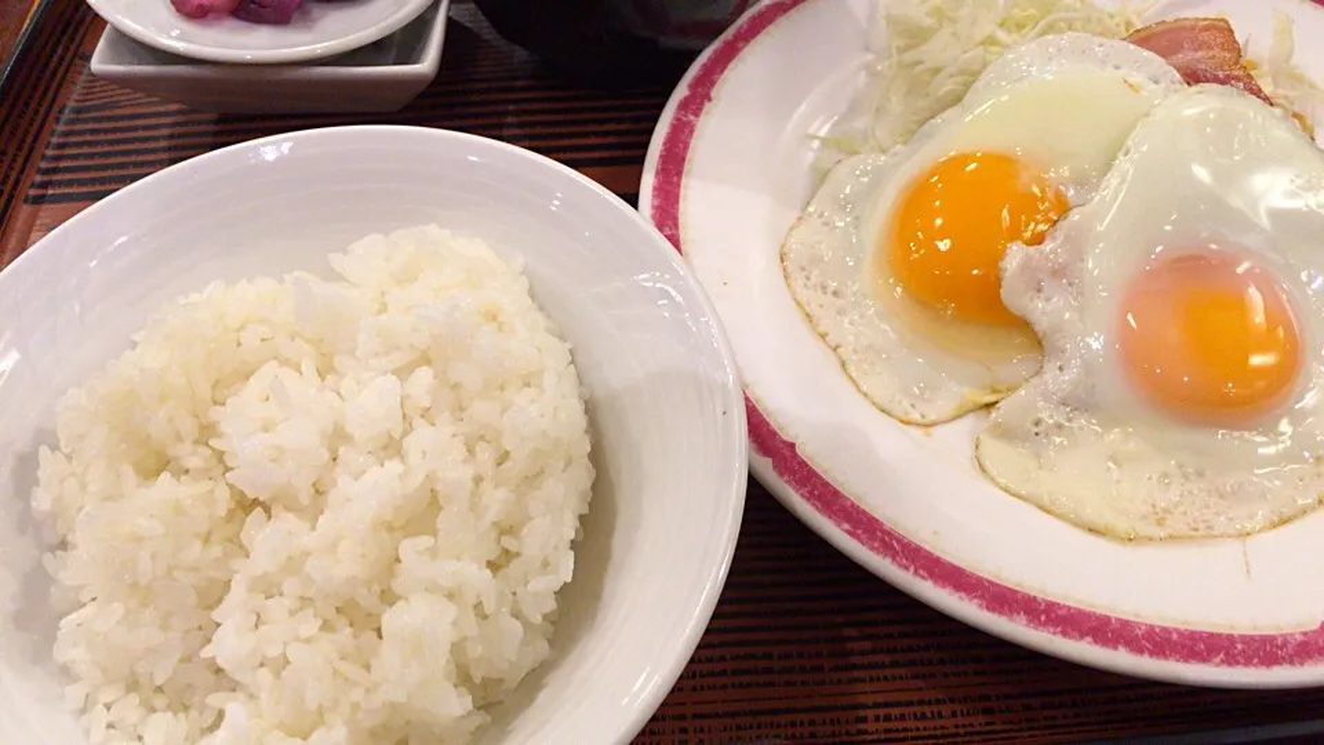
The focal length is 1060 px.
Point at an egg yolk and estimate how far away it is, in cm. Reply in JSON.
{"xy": [968, 231], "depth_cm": 25.0}
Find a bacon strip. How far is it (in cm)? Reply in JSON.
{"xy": [1200, 51], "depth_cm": 27.7}
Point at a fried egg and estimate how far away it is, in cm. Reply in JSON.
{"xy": [963, 224], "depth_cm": 25.1}
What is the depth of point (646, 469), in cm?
17.6
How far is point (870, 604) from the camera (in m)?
0.207
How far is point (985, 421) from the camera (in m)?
0.234
